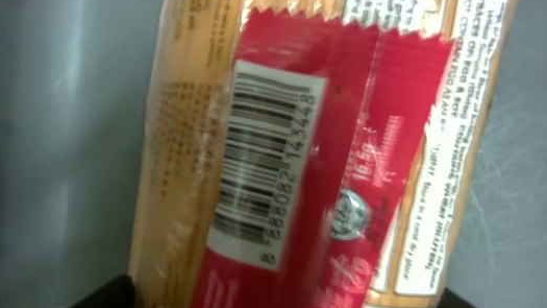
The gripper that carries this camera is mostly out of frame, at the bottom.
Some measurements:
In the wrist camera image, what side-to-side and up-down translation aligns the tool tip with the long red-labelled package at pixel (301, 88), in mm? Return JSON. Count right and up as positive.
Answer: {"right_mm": 6, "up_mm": 61}
